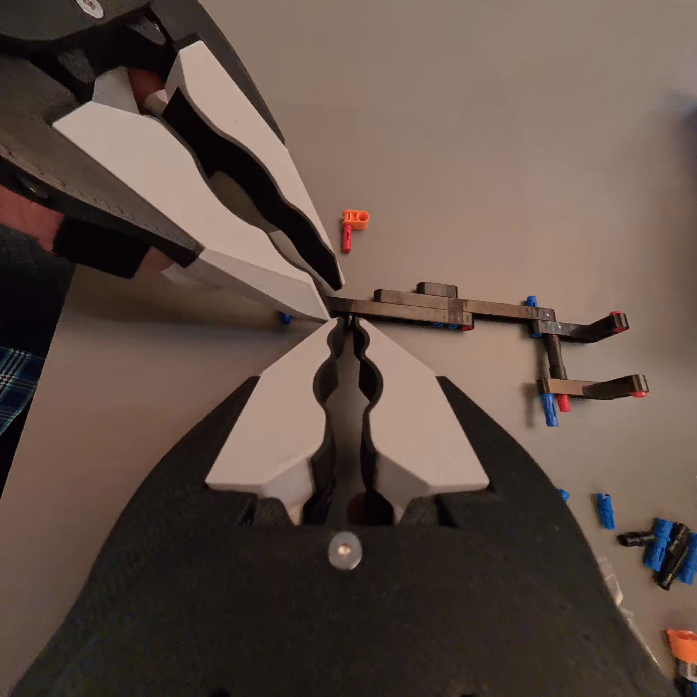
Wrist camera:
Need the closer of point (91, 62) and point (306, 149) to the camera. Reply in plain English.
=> Point (91, 62) sits closer.
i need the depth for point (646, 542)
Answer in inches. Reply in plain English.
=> It's roughly 5.5 in from the lens.
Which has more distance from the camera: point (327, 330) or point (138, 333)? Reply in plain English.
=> Point (138, 333) is the more distant one.
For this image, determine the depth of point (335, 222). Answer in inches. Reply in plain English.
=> It's roughly 6.9 in from the lens.
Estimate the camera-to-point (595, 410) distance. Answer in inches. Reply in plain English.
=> 6.2 in or so.
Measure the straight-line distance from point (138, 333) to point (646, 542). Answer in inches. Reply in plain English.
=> It comes to 10.6 in.
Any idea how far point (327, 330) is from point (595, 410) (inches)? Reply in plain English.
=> Approximately 6.0 in.
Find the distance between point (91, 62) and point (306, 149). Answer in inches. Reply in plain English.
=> roughly 4.8 in
